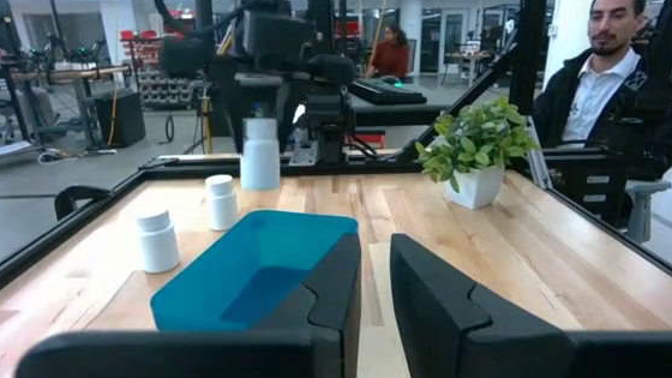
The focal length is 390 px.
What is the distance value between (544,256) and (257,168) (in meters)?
0.37

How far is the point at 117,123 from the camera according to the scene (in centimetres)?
353.5

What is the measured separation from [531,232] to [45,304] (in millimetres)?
600

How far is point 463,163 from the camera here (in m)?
0.58

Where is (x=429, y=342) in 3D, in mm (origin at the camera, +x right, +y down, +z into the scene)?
(18, 29, 74)

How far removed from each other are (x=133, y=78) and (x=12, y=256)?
4.20 metres

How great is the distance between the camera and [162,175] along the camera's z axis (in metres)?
0.78

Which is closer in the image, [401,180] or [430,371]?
[430,371]

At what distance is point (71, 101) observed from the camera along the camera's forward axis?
374.6 centimetres

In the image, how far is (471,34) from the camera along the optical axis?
3910 mm

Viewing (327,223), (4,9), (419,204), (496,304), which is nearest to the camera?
(496,304)

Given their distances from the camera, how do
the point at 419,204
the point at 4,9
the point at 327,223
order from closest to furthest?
the point at 327,223 < the point at 419,204 < the point at 4,9

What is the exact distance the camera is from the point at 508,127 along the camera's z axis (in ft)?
1.86

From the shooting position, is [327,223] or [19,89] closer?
[327,223]

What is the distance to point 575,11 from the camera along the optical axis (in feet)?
9.86

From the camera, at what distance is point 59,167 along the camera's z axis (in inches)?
126.77

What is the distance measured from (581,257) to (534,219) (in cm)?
10.8

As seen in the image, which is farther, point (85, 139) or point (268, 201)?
point (85, 139)

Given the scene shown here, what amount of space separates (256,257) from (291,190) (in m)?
0.26

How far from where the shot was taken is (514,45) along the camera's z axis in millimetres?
725

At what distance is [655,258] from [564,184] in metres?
0.33

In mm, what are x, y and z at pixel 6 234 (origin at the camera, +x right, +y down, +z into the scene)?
(-1860, 257, 2196)

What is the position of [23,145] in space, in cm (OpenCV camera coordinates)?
(-273.4, -37.8, 338.7)
